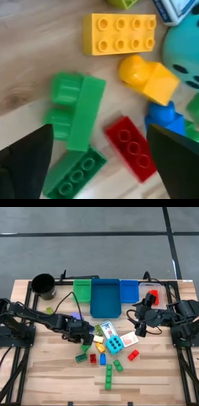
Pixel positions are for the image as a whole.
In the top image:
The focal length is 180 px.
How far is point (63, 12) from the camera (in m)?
0.144
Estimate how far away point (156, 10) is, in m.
0.179
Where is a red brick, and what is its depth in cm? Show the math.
Location: (132, 149)
Opposite edges: (115, 122), (152, 174)
Size in the image = sqrt((152 - 115)**2 + (174 - 122)**2) = 64 px
True size ~ 6.4 cm
Depth = focal length * true size / size in the image = 180 * 6.4 / 64 = 18.0 cm
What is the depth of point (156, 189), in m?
0.280
